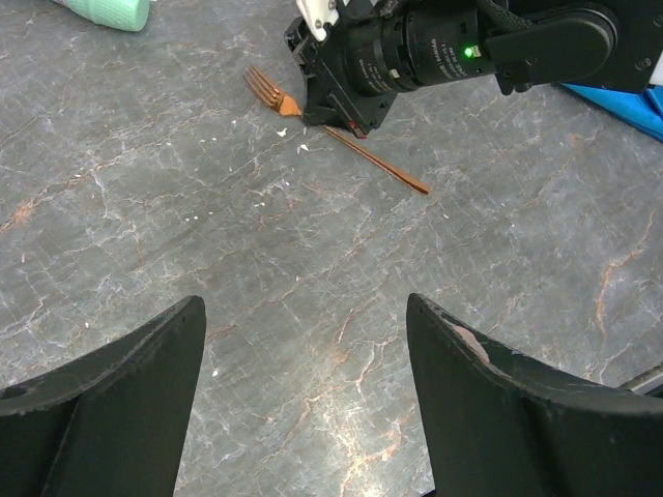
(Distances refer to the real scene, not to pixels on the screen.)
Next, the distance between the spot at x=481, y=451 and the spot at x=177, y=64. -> Best guess: 42.5 centimetres.
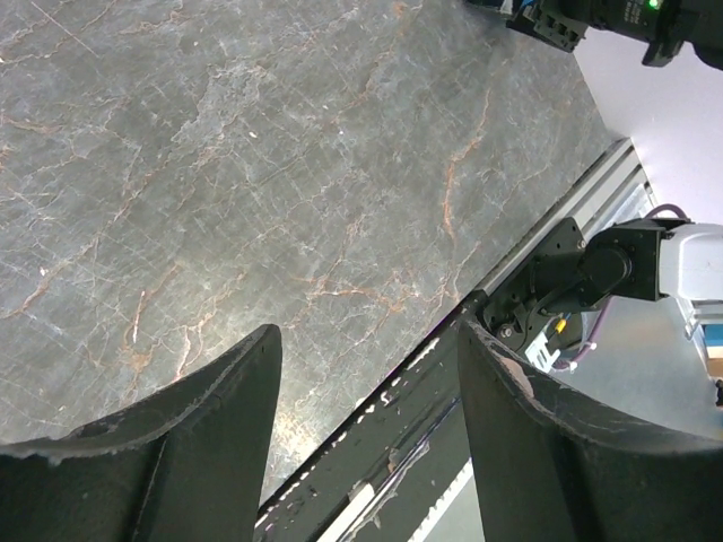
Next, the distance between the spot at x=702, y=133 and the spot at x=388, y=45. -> Best guess: 44.7 centimetres.
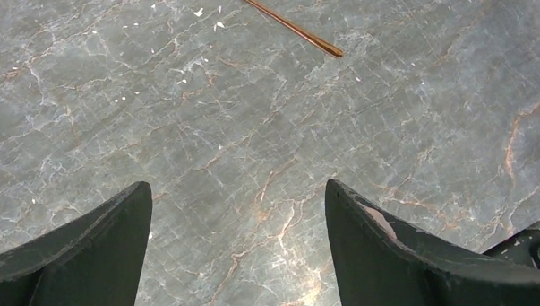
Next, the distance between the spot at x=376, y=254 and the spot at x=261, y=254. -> Best guess: 28.8 centimetres.
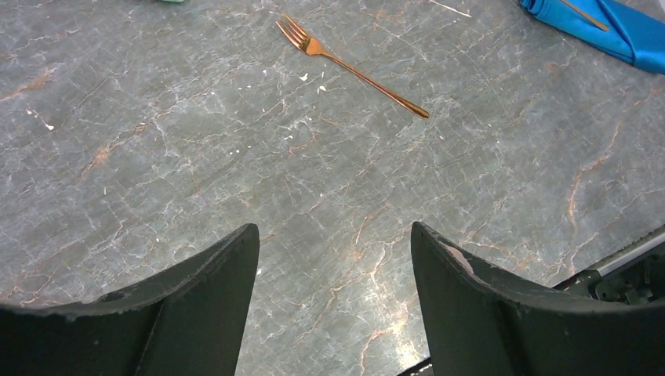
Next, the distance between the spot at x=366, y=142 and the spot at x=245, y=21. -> Best guess: 20.2 centimetres.
